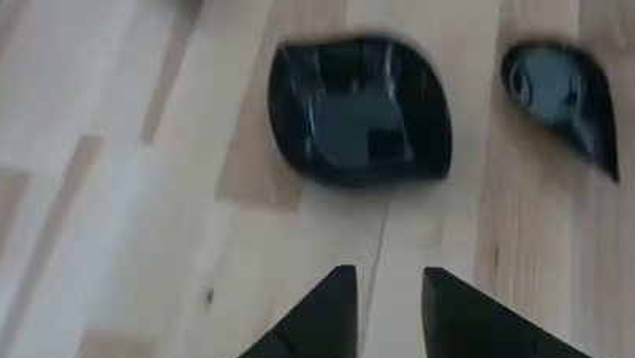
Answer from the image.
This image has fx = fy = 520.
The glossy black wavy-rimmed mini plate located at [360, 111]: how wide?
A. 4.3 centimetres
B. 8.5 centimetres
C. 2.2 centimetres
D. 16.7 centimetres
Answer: B
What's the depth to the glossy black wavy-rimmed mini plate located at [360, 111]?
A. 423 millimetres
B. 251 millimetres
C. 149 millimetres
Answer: B
